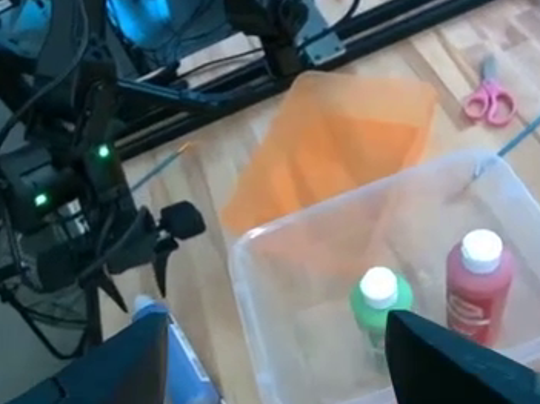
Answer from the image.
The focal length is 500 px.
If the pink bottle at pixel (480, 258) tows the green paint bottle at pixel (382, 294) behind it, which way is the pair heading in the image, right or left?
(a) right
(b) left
a

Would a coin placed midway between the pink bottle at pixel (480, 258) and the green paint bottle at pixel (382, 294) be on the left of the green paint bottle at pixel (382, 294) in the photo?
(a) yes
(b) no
b

